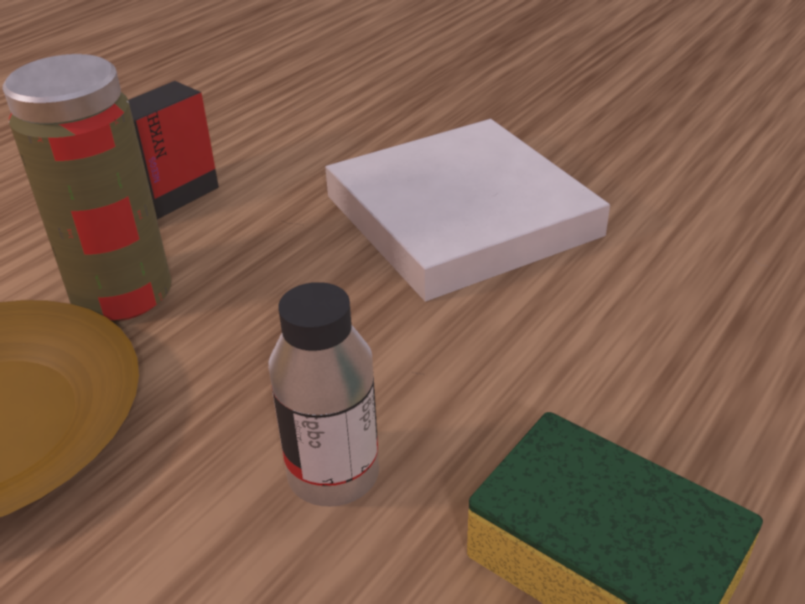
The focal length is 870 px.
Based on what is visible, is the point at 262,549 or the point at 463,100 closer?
the point at 262,549

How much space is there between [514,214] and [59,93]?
27.6 centimetres

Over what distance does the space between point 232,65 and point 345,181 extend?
0.29 meters

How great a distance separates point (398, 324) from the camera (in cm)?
51.3

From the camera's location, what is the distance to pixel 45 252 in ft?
1.90

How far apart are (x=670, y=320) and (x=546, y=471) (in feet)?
0.58

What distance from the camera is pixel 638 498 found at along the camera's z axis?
36.0 centimetres

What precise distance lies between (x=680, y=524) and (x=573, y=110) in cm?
45.0

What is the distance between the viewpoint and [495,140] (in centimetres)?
63.2

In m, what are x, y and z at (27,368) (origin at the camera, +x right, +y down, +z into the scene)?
(-0.210, 0.037, 0.485)

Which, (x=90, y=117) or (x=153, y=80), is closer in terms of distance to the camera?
(x=90, y=117)

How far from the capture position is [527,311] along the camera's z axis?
519 mm

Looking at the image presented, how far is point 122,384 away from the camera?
455mm

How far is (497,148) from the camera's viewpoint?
24.52 inches

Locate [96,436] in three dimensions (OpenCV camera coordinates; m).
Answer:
(-0.151, 0.066, 0.427)

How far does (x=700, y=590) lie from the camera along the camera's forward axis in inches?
12.85

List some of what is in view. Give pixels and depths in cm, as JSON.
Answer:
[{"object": "box", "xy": [464, 206], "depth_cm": 56.3}, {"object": "jar", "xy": [89, 183], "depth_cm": 45.7}]

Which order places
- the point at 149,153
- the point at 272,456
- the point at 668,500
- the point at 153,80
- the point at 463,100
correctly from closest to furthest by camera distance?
the point at 668,500 < the point at 272,456 < the point at 149,153 < the point at 463,100 < the point at 153,80
